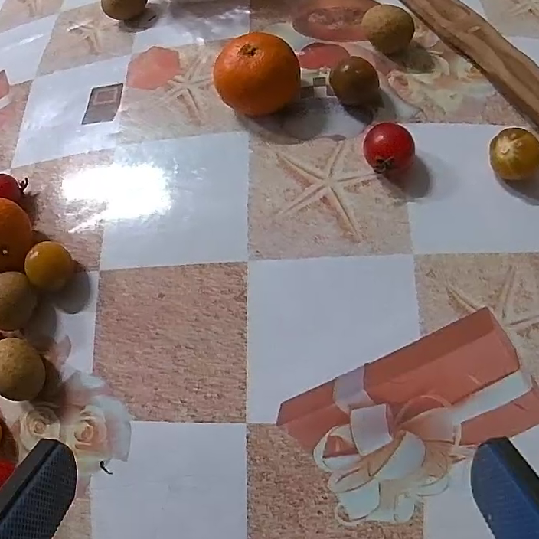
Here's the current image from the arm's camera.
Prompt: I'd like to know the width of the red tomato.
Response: Just about 2 cm.

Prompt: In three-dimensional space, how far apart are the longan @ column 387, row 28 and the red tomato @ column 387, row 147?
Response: Close to 7 cm.

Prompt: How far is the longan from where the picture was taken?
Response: The depth is 19 cm.

